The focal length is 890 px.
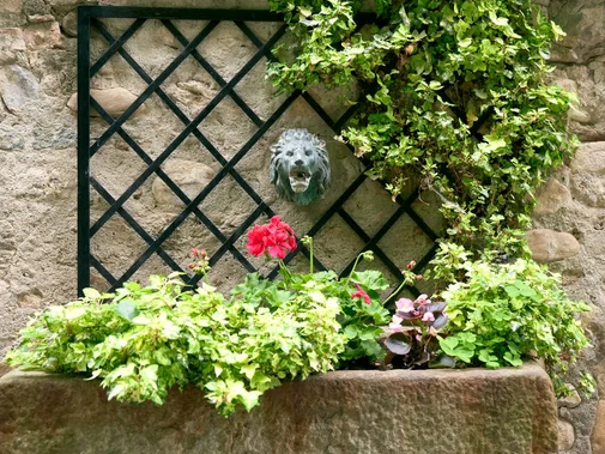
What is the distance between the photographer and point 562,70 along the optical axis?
3373 millimetres

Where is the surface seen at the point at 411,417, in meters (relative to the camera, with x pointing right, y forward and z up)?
(0.30, 2.44, -0.52)

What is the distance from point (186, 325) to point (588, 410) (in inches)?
67.7

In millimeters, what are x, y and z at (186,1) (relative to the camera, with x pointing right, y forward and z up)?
(-429, 3299, 831)

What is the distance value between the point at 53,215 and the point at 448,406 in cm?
162

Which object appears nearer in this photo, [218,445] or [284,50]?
[218,445]

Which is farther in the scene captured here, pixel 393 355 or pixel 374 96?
pixel 374 96

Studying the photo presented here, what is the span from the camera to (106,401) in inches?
95.0

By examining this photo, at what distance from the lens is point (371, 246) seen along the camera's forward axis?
3.29m

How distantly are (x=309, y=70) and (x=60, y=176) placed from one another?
0.99 metres

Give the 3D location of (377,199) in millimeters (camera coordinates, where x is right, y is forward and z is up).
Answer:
(283, 3343, 103)

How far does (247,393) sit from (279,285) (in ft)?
2.00

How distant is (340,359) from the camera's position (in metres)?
2.62

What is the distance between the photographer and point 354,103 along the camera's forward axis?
10.6ft

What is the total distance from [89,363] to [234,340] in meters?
0.38

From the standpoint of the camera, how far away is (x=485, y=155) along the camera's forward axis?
3151 mm

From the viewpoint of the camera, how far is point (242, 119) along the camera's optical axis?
3.32 m

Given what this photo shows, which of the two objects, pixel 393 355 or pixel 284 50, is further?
pixel 284 50

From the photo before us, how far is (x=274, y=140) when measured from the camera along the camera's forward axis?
332 cm

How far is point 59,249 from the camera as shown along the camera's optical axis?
10.6 ft

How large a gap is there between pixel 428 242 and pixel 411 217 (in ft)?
0.39
